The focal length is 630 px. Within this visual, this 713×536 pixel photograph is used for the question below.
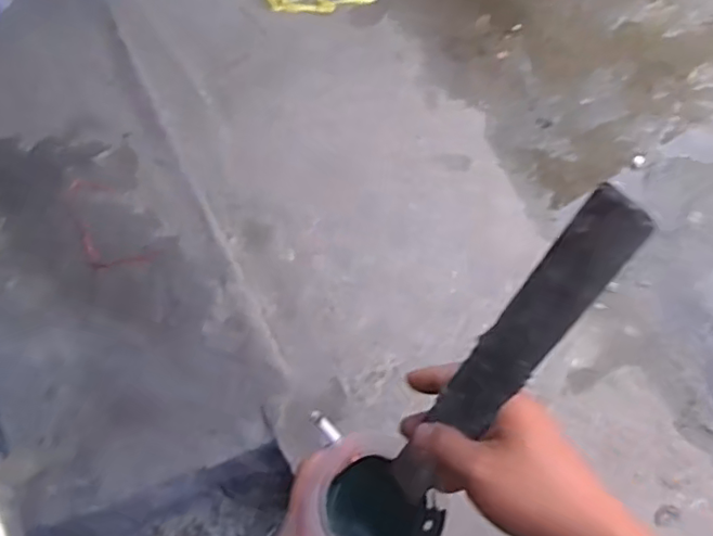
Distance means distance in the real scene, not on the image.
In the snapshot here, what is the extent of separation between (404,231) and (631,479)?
82.6 centimetres

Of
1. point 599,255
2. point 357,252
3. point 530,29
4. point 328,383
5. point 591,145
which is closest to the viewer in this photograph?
point 599,255

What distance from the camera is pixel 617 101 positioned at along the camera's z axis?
6.715ft

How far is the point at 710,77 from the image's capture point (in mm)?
2073

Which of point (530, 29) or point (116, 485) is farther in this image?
point (530, 29)

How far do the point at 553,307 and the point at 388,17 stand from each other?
2197 millimetres

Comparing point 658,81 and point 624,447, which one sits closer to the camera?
point 624,447

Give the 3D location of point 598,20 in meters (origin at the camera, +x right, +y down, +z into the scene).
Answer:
(0.846, -0.865, 2.199)

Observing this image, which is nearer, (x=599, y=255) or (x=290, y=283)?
(x=599, y=255)

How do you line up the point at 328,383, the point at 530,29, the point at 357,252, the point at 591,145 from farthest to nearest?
the point at 530,29
the point at 591,145
the point at 357,252
the point at 328,383

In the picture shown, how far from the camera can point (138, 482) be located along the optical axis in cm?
153.5

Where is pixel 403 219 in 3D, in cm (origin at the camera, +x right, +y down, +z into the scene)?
(13.2, -13.5, 176.0)

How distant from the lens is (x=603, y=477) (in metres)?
1.445

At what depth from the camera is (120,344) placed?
163.3cm

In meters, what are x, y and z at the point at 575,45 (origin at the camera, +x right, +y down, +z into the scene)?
(0.750, -0.761, 2.151)

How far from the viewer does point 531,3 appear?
89.93 inches

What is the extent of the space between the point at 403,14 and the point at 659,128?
3.208 ft

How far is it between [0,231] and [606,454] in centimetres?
171.8

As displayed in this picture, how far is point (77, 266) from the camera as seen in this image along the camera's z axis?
1.733 m

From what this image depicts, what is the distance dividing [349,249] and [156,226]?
553 mm

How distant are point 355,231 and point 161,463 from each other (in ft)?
2.526

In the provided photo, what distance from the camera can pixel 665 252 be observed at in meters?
1.756

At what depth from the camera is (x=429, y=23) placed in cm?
224.3
